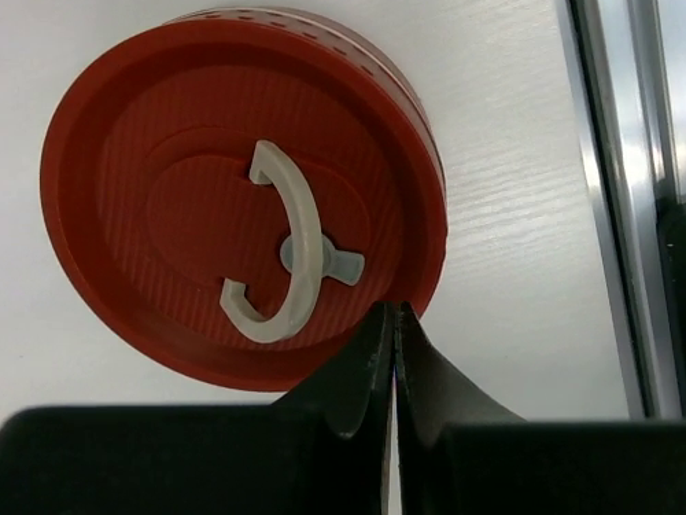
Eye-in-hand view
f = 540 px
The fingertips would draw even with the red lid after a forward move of 0.023 metres.
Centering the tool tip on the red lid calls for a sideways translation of 0.067 metres left.
